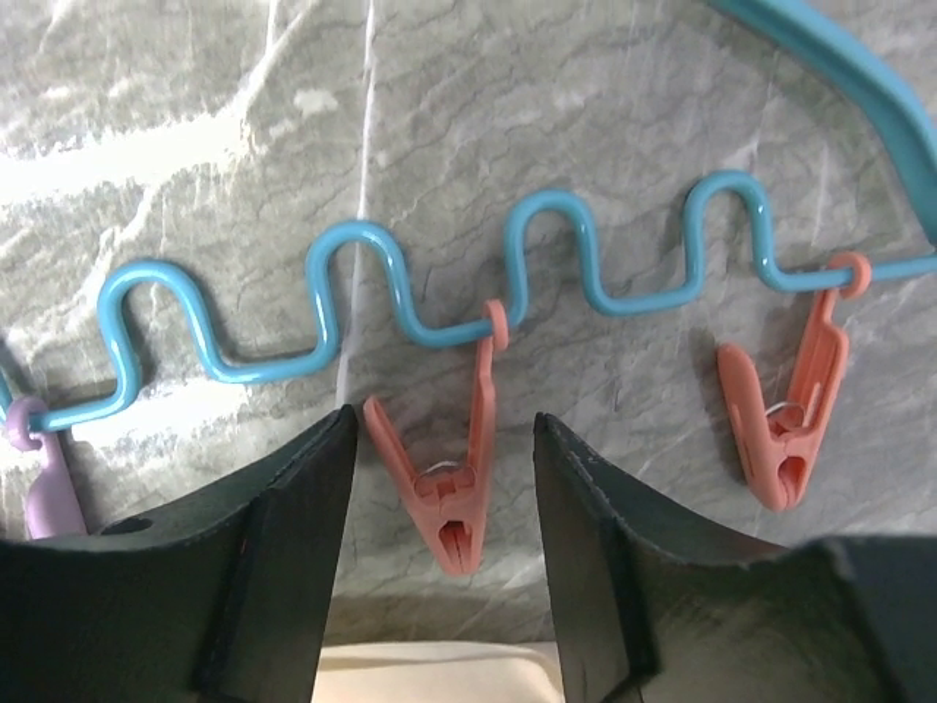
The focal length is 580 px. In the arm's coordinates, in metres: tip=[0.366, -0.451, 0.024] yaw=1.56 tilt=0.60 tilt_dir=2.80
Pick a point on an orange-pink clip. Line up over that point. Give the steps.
Orange-pink clip: at (779, 440)
Spot straight below the gripper: (438, 410)
Offset right in the picture ≈ 0.098 m
Offset up in the picture ≈ -0.011 m
Picture right, in the arm's axes = (cos(yaw), sin(yaw)) = (cos(1.56), sin(1.56)) = (0.011, 1.000)
Picture up, in the arm's axes = (-sin(yaw), cos(yaw)) = (-1.000, 0.011)
Move = offset right × picture right + offset up × picture up = 0.098 × (0.011, 1.000) + (-0.011) × (-1.000, 0.011) = (0.012, 0.098) m
New position = tip + move = (0.366, -0.451) + (0.012, 0.098) = (0.378, -0.353) m
Distance to move = √(0.012² + 0.098²) = 0.099 m
Lined up before the move (within 0.02 m)? 0.099 ≥ 0.02, so no
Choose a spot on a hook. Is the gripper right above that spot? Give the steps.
Hook: at (53, 511)
Spot straight below the gripper: (438, 410)
Offset right in the picture ≈ -0.099 m
Offset up in the picture ≈ -0.020 m
Picture right, in the arm's axes = (cos(yaw), sin(yaw)) = (cos(1.56), sin(1.56)) = (0.011, 1.000)
Picture up, in the arm's axes = (-sin(yaw), cos(yaw)) = (-1.000, 0.011)
Move = offset right × picture right + offset up × picture up = -0.099 × (0.011, 1.000) + (-0.020) × (-1.000, 0.011) = (0.019, -0.099) m
New position = tip + move = (0.366, -0.451) + (0.019, -0.099) = (0.385, -0.550) m
Distance to move = √(0.019² + (-0.099)²) = 0.101 m
Lined up (within 0.02 m)? 0.101 ≥ 0.02, so no
